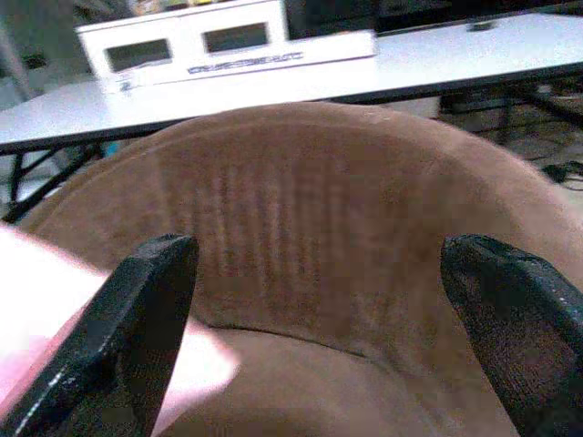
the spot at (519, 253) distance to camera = 8.0 cm
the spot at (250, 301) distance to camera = 64.4 cm
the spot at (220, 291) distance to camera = 65.1 cm
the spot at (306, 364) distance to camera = 60.0 cm
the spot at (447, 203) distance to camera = 44.9 cm
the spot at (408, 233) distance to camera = 48.1 cm
